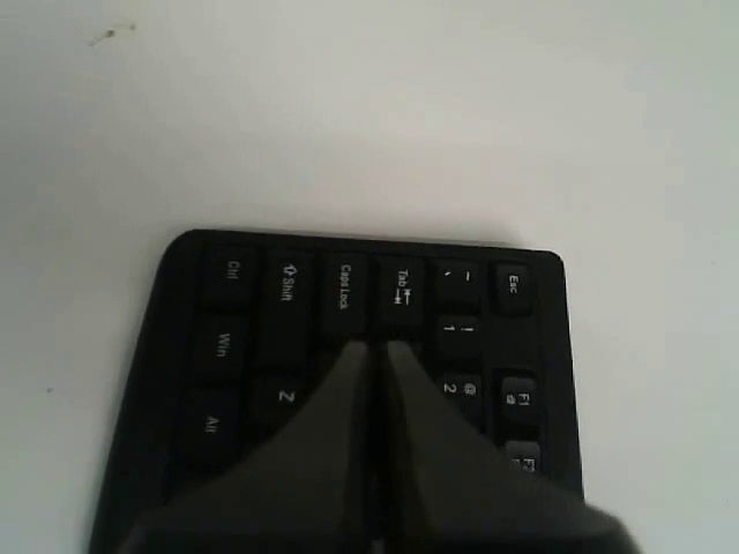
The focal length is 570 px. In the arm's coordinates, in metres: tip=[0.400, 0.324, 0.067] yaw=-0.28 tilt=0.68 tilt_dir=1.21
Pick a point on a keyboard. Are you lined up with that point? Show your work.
Keyboard: pixel (249, 311)
Spot straight below the gripper: (353, 424)
Offset right in the picture: about -0.035 m
Offset up in the picture: about 0.034 m
Picture right, in the arm's axes = (cos(yaw), sin(yaw)) = (cos(-0.28), sin(-0.28)) = (0.961, -0.276)
Picture up, in the arm's axes = (-sin(yaw), cos(yaw)) = (0.276, 0.961)
Move = offset right * picture right + offset up * picture up = -0.035 * (0.961, -0.276) + 0.034 * (0.276, 0.961) = (-0.024, 0.042) m
Goal = tip + move = (0.400, 0.324) + (-0.024, 0.042) = (0.376, 0.366) m
Length of the move = sqrt((-0.024)^2 + 0.042^2) = 0.048 m
Lined up (within 0.02 m)? 0.048 >= 0.02, so no
